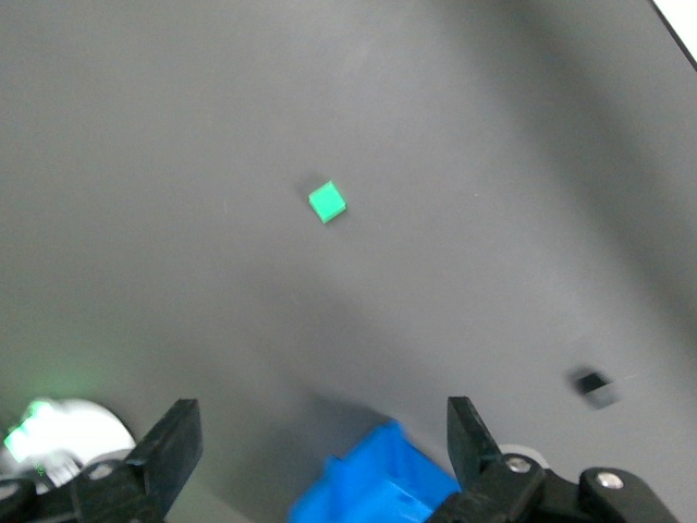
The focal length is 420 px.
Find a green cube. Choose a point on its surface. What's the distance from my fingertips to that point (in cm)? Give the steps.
Where the fingertips would meet: at (325, 425), depth ≈ 16.4 cm
Green cube: at (328, 202), depth ≈ 55.4 cm
Forward = object depth − fingertip depth = 55.4 − 16.4 = 39.0 cm
Right of the fingertips ≈ -2.1 cm
Down from the fingertips ≈ -14.6 cm
Total distance = √(forward² + right² + down²) = √(39.0² + (-2.1)² + (-14.6)²) = 41.7 cm
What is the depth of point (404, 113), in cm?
54.5
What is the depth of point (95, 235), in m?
0.59
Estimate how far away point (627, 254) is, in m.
0.59
